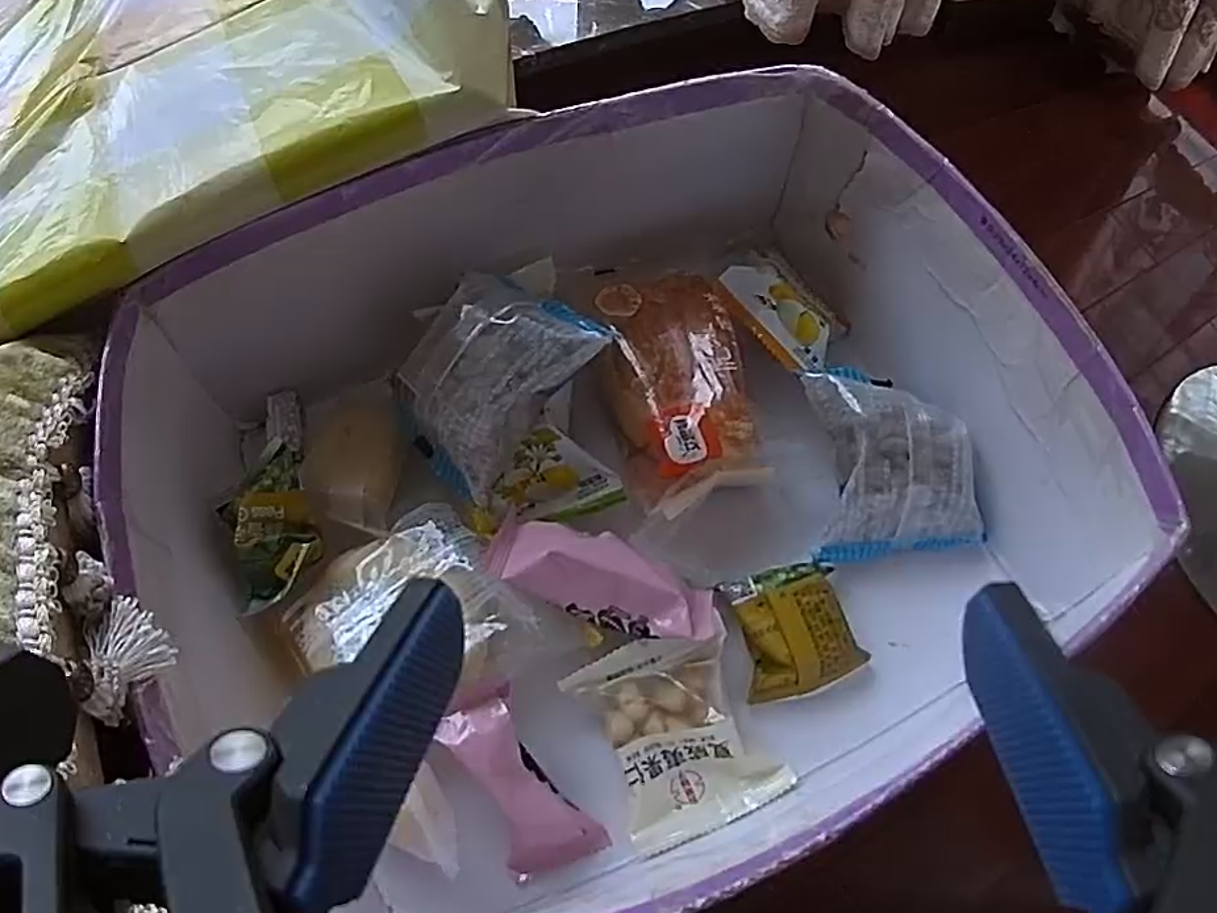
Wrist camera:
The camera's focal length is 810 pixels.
Input: Approaching the small yellow packet at 787,613 to sweep it over to the pink wrapper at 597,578: come at it from the right or left, in camera terms?
Output: right
Input: To place a cup beside the pink wrapper on the side away from the small yellow packet at 787,613, should it go left or right of the pink wrapper in the image?
Output: left
